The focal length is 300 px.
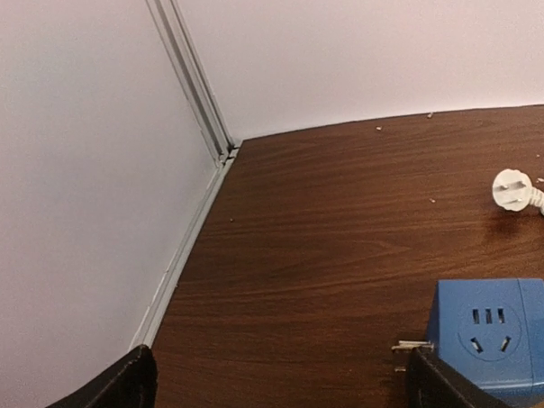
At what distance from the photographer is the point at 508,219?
0.203m

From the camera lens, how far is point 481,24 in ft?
0.984

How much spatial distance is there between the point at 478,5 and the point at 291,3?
0.262 meters

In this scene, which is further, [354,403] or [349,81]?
[349,81]

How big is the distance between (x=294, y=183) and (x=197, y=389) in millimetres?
229

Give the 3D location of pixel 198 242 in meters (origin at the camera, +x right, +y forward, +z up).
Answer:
(-0.075, 0.302, -0.039)

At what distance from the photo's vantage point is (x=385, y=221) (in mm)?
250

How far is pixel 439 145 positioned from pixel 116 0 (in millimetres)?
426

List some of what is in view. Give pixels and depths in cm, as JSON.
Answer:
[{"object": "blue cube socket", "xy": [491, 331], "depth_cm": 9.8}]

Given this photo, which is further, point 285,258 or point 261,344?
point 285,258

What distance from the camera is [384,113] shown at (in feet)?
1.340

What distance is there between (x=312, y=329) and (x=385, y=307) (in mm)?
52

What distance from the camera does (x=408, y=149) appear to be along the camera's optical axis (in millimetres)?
320

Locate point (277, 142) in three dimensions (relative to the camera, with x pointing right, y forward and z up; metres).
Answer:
(0.008, 0.422, 0.086)

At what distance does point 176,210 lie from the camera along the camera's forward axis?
364mm

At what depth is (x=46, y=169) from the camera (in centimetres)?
19.9

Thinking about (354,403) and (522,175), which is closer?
(354,403)

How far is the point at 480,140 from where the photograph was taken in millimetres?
296
